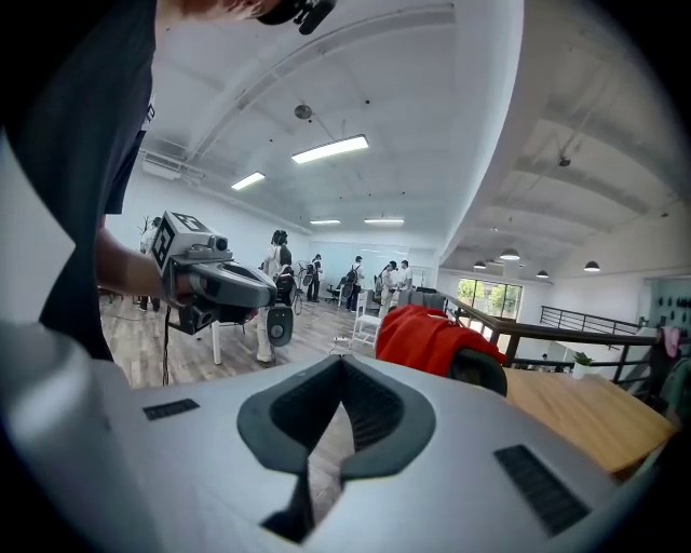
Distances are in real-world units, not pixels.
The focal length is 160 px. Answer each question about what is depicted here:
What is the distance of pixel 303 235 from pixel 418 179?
477.2cm

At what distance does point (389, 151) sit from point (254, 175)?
2756 mm

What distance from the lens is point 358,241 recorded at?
584.7 centimetres

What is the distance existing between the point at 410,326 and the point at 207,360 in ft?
7.14

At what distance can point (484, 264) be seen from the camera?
514.3 cm

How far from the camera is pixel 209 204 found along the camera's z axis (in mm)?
3792

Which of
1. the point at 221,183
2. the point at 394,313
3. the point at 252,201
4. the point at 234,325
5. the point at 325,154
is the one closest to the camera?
the point at 394,313

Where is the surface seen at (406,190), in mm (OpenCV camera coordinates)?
(1712, -2354, 4044)

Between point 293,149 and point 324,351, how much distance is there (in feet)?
13.27

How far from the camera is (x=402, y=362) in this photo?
0.929 ft

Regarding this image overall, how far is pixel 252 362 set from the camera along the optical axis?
1.63m

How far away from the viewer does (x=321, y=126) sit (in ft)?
7.53

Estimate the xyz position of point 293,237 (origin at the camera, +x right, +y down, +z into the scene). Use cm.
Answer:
(-204.0, -155.3, 625.3)

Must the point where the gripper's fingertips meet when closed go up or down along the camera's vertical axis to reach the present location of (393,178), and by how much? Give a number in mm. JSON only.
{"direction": "up", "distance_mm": 2486}

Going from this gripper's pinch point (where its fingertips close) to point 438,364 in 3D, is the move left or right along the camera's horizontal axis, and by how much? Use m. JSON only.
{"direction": "right", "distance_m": 0.159}

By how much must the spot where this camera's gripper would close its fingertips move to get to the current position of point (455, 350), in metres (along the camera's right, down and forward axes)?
(0.183, 0.065, 0.111)

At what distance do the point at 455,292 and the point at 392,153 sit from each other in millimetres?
5589

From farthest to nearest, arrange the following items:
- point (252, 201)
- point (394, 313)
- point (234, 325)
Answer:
point (252, 201) > point (234, 325) > point (394, 313)

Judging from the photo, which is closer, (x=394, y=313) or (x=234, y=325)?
(x=394, y=313)

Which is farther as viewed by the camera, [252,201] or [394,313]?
[252,201]

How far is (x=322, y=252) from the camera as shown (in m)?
6.34

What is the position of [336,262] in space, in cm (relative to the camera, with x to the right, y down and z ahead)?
(-30.2, -49.0, 611.4)

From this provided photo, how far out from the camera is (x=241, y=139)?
2.55 meters

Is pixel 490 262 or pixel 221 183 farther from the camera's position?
pixel 490 262

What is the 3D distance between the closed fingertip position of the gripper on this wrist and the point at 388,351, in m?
0.25

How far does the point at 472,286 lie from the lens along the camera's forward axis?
18.734ft

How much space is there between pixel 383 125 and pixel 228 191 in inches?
182.35
